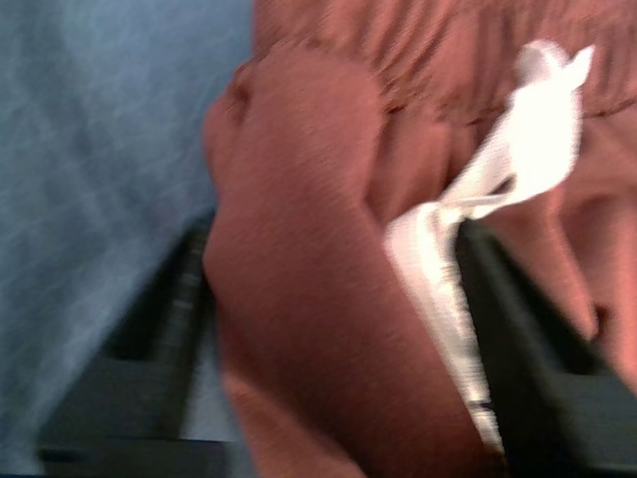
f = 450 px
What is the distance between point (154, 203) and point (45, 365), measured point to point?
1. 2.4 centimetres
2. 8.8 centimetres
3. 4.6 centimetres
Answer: 3
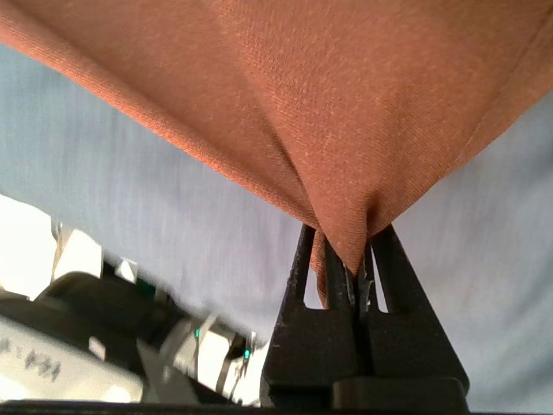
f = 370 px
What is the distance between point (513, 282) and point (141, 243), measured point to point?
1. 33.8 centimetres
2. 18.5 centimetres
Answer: 2
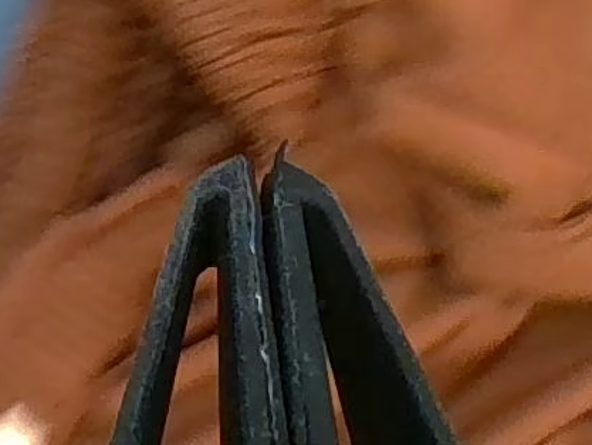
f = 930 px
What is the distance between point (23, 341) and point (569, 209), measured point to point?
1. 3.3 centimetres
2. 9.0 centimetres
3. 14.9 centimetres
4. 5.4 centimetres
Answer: 3
